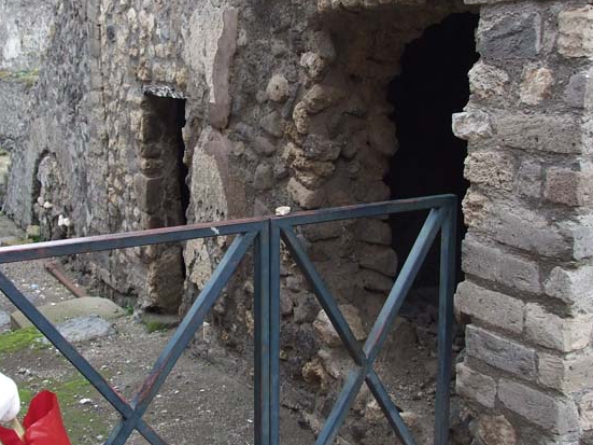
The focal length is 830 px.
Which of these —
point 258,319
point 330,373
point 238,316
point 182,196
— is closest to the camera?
point 258,319

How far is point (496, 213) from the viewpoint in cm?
248

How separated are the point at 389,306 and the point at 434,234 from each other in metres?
0.28

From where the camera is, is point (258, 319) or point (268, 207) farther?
point (268, 207)

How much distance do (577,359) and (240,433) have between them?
1.73 meters

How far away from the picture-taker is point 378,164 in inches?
149

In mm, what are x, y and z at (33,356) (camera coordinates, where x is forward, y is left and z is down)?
(4842, 1557, 792)

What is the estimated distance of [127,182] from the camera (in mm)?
5853

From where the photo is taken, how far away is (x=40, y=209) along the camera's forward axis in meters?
8.12

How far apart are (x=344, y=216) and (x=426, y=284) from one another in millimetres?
2111

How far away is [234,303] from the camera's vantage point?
426cm

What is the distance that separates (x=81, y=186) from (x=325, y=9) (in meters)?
4.22

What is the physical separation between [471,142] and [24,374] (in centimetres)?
304

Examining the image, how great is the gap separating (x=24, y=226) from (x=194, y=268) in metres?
4.63

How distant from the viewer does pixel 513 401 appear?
2.50 metres

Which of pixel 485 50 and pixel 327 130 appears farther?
pixel 327 130

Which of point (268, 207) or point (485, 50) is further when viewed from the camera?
point (268, 207)

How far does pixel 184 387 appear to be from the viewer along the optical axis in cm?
418

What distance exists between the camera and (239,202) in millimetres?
4134

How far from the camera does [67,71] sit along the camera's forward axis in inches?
273

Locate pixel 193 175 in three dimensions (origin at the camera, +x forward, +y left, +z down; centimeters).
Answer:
(456, 57, -26)

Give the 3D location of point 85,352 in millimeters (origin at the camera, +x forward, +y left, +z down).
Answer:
(4936, 1270, 784)

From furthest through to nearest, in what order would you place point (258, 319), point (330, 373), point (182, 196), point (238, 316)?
point (182, 196) → point (238, 316) → point (330, 373) → point (258, 319)
